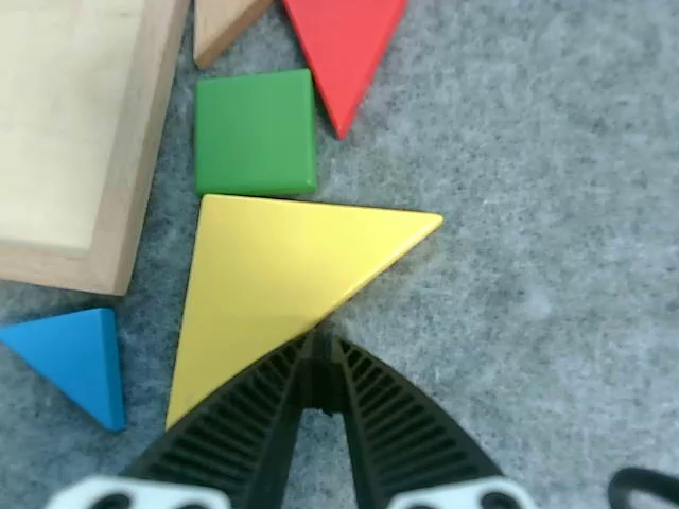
**In the camera image, which one lacks the other on its right side: the small light blue triangle @ <73, 358> or the green square?
A: the green square B: the small light blue triangle**
A

**On a mirror-reversed display of this view, which side of the small light blue triangle @ <73, 358> would the green square show up on, left or right?
A: right B: left**
B

**In top-left-origin pixel coordinates, is the y of the big yellow triangle @ <280, 281> minus the y of the small light blue triangle @ <73, 358> negative or positive?
A: positive B: negative**
B

**Sorting the plain wooden triangle @ <220, 23> and the red triangle @ <343, 48> by pixel x in descending order, which comes first, the plain wooden triangle @ <220, 23> or the red triangle @ <343, 48>?
A: the plain wooden triangle B: the red triangle**
B

**If a horizontal line sweeps down the photo from its top edge, which would it touch first, the green square or the small light blue triangle @ <73, 358>?
A: the small light blue triangle B: the green square**
B

